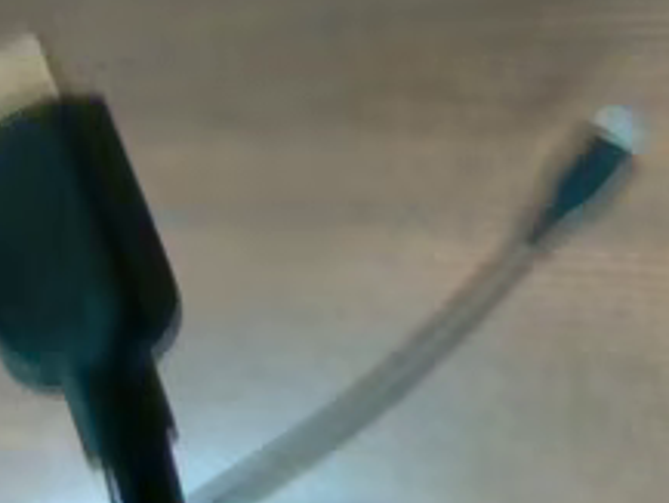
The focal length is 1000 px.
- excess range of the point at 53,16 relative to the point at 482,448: 8.2 inches
